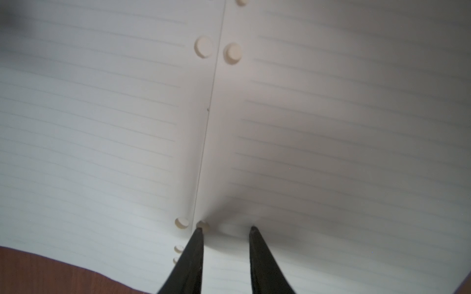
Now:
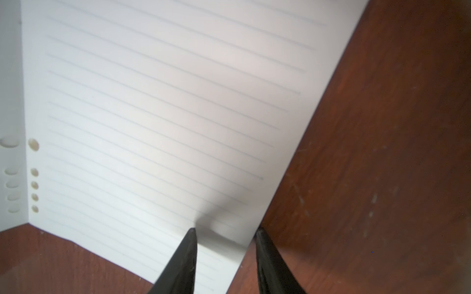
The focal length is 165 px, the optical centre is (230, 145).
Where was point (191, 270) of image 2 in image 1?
on the gripper
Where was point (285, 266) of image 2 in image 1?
on the gripper
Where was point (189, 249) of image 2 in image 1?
on the gripper
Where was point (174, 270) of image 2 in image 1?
on the gripper
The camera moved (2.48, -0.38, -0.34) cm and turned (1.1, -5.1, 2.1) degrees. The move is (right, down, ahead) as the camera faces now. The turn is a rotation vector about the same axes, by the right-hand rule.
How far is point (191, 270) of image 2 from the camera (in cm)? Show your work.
Same point in image 1: it moves with the camera, so can't triangulate
Estimated depth ≈ 8.3 cm
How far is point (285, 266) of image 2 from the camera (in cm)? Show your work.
Same point in image 1: it moves with the camera, so can't triangulate
Estimated depth ≈ 6.7 cm
